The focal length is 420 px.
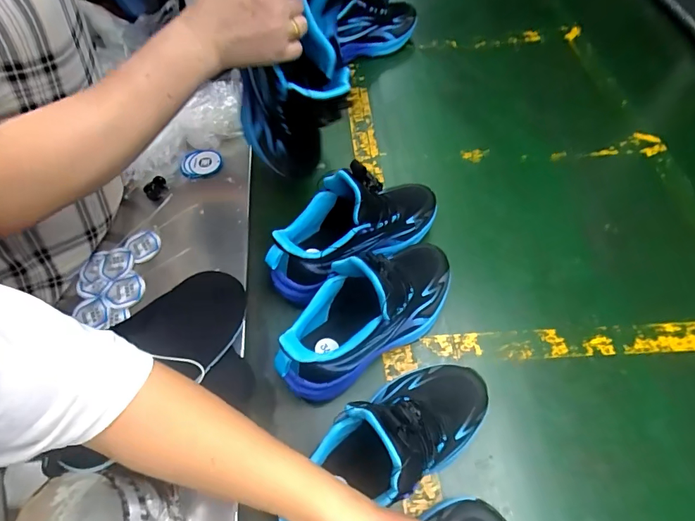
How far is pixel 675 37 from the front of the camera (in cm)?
99.7

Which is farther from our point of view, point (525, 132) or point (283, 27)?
point (525, 132)

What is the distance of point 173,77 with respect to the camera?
1.079 ft

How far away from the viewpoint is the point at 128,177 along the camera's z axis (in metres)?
0.589

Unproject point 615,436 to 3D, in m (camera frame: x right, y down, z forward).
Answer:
(0.270, 0.180, 0.463)

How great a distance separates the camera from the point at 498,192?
0.632 meters

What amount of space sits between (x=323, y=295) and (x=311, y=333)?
0.054 meters

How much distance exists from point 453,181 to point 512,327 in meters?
0.233

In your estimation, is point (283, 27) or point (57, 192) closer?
point (57, 192)

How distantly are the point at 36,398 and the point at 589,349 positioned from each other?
0.533 metres

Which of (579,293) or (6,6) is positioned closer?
(6,6)

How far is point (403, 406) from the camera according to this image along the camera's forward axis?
0.332 meters

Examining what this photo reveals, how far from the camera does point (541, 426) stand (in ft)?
1.508

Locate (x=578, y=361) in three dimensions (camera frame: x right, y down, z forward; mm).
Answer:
(256, 113, 503)

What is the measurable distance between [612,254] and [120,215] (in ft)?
2.257

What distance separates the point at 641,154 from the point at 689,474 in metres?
0.453

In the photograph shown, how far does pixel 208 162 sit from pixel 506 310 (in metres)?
0.463

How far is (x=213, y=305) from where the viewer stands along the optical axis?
51.7cm

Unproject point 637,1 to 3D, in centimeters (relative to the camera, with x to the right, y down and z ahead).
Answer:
(62.7, -56.6, 99.5)

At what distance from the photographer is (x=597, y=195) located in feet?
2.099

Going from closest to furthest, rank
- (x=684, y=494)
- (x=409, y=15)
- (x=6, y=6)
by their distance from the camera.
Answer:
(x=6, y=6) → (x=684, y=494) → (x=409, y=15)

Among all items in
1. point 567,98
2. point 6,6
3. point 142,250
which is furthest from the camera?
point 567,98

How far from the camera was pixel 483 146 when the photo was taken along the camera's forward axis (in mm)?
679
